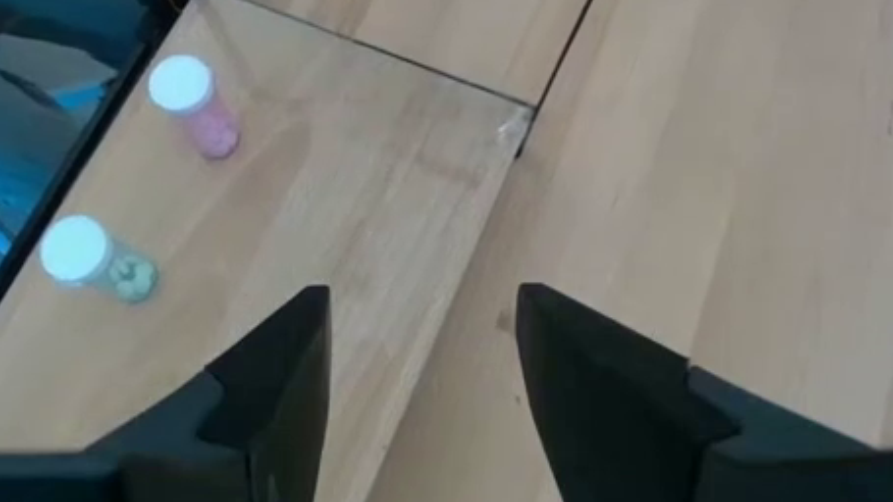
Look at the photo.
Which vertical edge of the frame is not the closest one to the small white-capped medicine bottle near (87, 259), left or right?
right
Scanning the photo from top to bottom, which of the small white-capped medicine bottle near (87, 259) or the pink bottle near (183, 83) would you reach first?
the pink bottle
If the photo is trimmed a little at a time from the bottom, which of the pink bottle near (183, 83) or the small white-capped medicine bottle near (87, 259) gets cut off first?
the small white-capped medicine bottle
